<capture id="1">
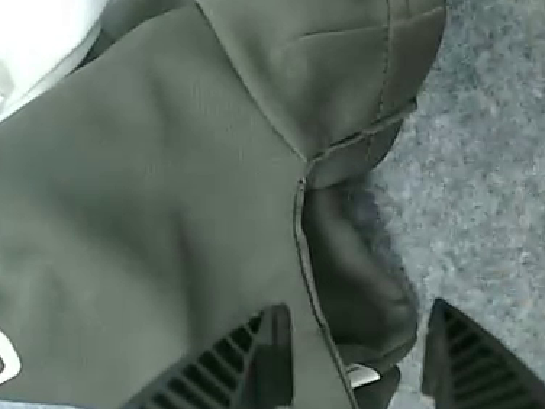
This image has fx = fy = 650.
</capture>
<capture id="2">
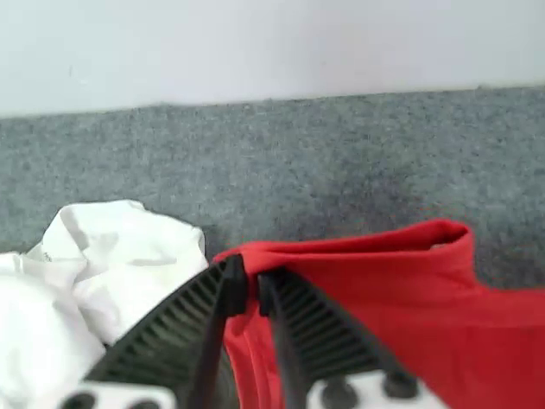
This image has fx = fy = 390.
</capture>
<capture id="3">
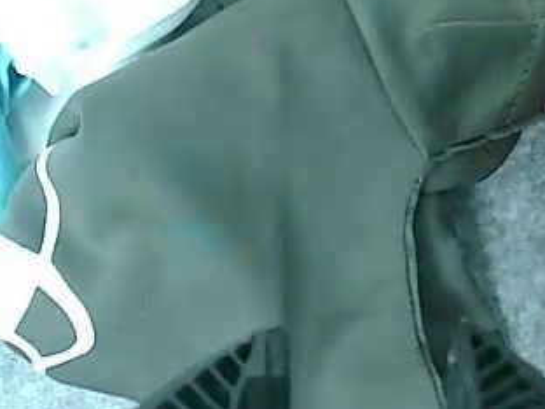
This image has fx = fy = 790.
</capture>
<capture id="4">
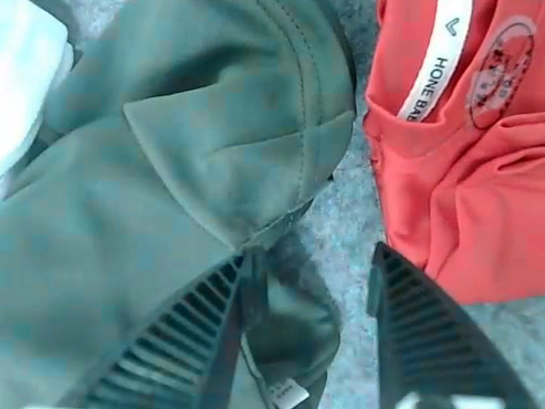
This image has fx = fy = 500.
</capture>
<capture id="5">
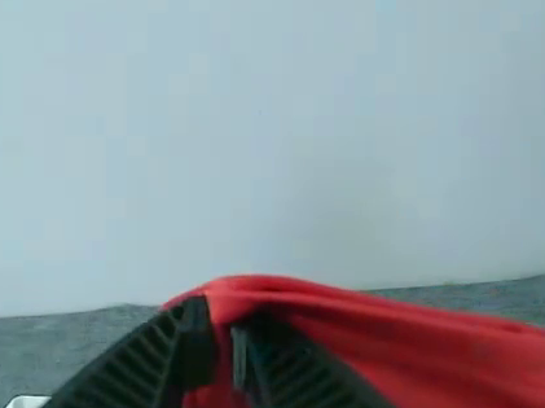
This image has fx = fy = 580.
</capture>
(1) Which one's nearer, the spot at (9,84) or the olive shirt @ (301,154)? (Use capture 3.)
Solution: The olive shirt @ (301,154), it seems.
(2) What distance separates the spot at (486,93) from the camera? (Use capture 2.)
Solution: It's roughly 0.388 m from the lens.
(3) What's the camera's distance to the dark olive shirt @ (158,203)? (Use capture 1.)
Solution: Roughly 0.175 m.
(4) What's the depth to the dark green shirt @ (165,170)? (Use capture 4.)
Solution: 0.145 m.
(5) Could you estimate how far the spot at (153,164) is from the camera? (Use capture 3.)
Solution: Close to 0.178 m.
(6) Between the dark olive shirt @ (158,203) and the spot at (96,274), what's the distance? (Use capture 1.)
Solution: Approximately 0.024 m.
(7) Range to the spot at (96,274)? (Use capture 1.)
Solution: It's roughly 0.169 m from the lens.
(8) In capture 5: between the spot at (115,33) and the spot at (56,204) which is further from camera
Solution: That's the spot at (56,204).
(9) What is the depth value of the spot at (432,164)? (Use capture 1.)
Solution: I'd say 0.224 m.
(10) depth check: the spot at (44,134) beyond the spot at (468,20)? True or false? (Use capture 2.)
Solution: True.
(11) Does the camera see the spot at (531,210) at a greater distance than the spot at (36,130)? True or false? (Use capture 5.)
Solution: True.
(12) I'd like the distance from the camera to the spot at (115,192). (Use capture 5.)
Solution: 0.503 m.
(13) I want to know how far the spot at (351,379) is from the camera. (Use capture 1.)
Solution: Estimated at 0.202 m.
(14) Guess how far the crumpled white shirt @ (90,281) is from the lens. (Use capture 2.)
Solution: 0.301 m, roughly.
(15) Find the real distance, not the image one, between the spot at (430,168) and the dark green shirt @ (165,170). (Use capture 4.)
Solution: approx 0.087 m
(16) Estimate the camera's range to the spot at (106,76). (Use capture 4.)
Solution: Depth: 0.169 m.
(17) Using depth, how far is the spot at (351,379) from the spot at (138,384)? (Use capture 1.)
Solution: My estimate is 0.065 m.
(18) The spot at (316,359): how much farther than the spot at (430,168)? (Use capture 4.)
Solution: By about 0.042 m.
